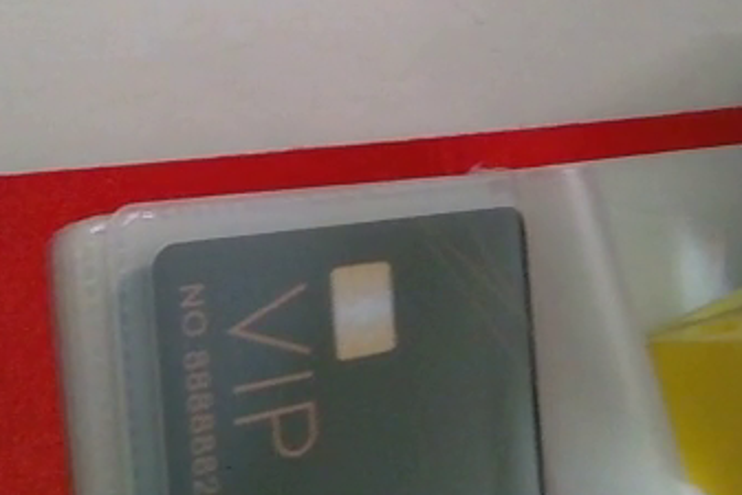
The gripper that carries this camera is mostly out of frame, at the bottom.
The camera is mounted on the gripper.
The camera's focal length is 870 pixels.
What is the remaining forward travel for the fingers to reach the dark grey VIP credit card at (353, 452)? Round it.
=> It's 0.01 m.
